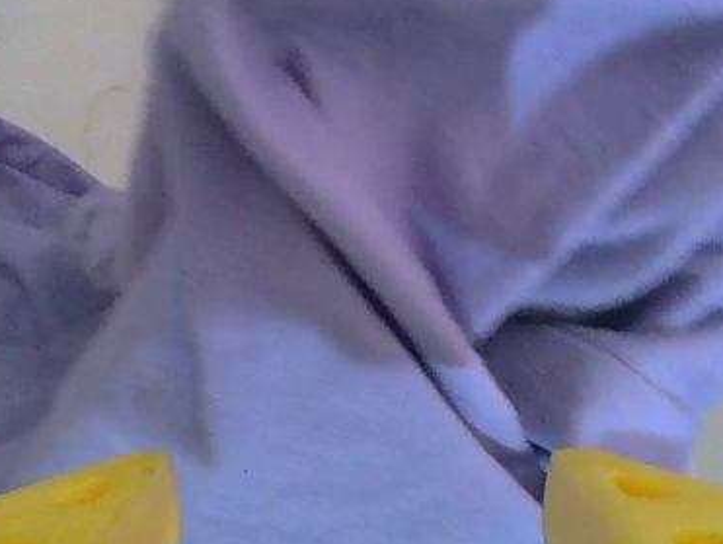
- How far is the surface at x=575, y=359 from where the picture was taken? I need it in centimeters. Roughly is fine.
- about 13 centimetres
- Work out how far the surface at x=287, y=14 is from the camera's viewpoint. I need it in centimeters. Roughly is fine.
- about 10 centimetres
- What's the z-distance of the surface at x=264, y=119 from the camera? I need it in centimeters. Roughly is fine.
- about 10 centimetres
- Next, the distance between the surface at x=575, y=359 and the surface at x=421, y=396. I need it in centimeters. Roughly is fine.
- about 3 centimetres
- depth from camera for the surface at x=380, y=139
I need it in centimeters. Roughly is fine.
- about 12 centimetres
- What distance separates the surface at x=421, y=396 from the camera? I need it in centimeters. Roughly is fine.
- about 11 centimetres
